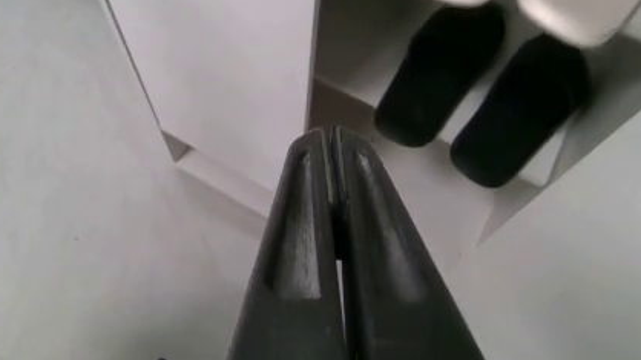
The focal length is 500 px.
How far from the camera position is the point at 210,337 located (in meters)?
0.903

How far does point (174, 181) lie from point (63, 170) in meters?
0.242

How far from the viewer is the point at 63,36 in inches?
44.80

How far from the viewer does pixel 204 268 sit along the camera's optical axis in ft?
3.095

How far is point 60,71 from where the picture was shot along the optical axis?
1.102m

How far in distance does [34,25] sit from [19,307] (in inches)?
26.24

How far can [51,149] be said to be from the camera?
102.9cm

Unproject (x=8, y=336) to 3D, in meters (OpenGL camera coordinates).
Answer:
(-0.587, -0.294, -0.907)

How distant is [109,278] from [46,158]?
30.3 centimetres

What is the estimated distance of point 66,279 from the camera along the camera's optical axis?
94.3 cm

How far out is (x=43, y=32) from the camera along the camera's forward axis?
1.143m

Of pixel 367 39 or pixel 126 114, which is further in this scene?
pixel 126 114

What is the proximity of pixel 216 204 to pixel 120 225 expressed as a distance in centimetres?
19.8

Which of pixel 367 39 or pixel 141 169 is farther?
pixel 141 169

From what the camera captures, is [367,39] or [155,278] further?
[155,278]

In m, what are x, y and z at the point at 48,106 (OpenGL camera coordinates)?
(-0.604, 0.164, -1.069)

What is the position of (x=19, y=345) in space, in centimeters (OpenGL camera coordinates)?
(-56.1, -30.8, -90.0)

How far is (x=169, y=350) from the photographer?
2.960 ft

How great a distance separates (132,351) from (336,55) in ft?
2.115

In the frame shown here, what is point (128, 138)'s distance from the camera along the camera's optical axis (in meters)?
1.034

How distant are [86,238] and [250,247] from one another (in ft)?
1.088
